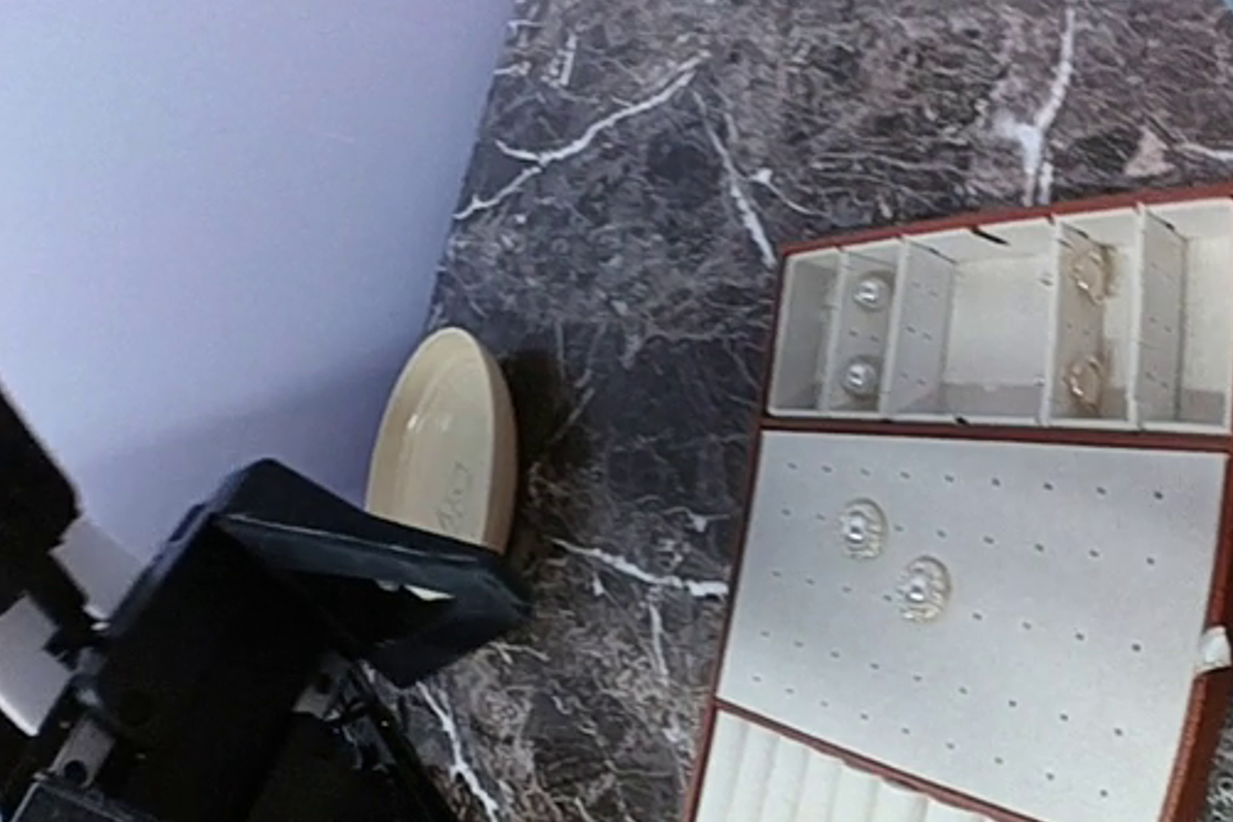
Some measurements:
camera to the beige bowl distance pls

21 inches

